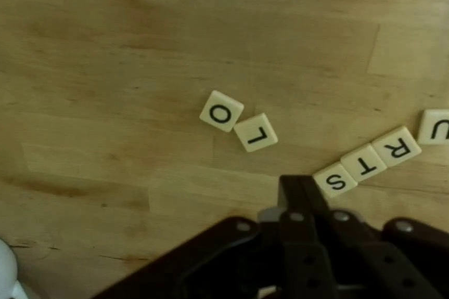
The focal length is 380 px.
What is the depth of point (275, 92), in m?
0.196
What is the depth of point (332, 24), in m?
0.172
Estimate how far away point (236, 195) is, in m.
0.241
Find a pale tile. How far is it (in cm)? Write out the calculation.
Position in the image: (362, 162)
Endpoints: (348, 171), (378, 155)
Size in the image = sqrt((378 - 348)**2 + (171 - 155)**2) = 34 px
Physical size ~ 1.8 cm
Distance from the camera = focal length * physical size / size in the image = 380 * 1.8 / 34 = 20.1 cm
